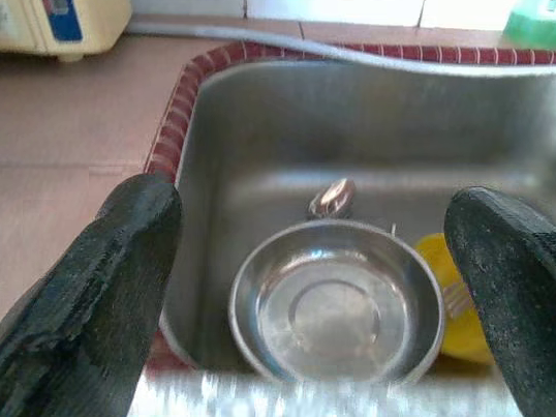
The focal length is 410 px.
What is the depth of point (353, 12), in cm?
45.0
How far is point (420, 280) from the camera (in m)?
0.344
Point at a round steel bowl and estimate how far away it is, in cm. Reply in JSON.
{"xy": [334, 301], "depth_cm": 35.7}
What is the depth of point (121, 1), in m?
0.333
